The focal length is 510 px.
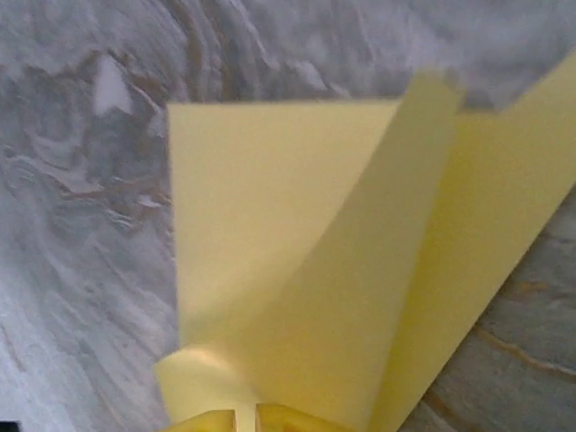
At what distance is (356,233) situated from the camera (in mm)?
93

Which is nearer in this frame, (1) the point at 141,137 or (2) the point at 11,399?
(1) the point at 141,137

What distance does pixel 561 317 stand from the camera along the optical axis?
0.245 feet

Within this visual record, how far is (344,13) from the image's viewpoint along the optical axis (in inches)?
3.65

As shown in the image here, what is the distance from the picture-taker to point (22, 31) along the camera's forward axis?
187 millimetres

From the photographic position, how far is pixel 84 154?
16.6 cm

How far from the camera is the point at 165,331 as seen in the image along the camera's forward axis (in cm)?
14.5

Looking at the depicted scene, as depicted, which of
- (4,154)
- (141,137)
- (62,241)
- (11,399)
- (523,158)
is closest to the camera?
(523,158)

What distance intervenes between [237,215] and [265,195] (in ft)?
0.034

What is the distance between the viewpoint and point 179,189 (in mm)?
131

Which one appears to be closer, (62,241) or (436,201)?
(436,201)

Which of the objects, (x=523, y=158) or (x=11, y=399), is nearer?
(x=523, y=158)

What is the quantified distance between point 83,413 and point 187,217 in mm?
117

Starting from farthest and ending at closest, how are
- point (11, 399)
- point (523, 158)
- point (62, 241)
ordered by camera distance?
1. point (11, 399)
2. point (62, 241)
3. point (523, 158)

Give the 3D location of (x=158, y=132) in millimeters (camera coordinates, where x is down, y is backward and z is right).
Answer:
(-23, -136, -35)

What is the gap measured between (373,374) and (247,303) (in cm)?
3.4

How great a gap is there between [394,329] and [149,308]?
85mm

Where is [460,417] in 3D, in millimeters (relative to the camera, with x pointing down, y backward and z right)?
(34, -87, 29)

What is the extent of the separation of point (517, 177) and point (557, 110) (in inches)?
0.40

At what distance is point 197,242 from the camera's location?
0.418 ft

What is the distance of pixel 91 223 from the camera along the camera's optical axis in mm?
169

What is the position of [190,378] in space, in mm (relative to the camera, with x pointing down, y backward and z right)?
(43, -131, -26)
